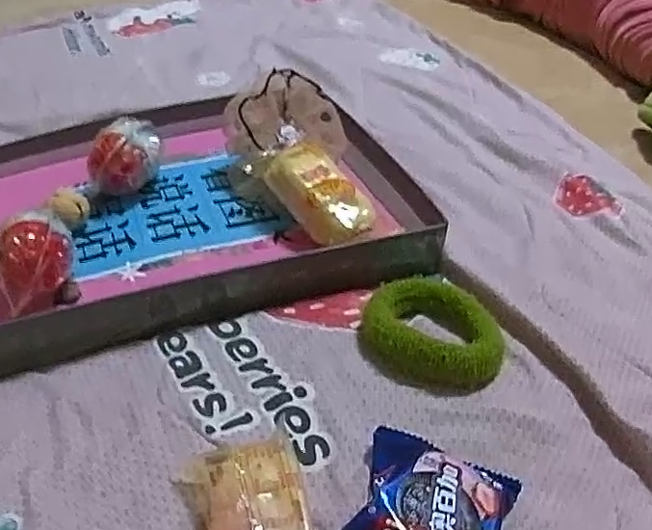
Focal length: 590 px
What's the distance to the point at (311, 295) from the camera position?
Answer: about 0.354 m
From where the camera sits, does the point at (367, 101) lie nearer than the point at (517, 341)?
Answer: no
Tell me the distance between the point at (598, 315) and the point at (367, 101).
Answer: about 0.314 m
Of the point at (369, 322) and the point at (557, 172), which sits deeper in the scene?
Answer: the point at (557, 172)
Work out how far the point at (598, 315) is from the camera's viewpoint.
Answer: about 0.349 m
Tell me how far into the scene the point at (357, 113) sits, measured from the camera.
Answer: about 0.551 m
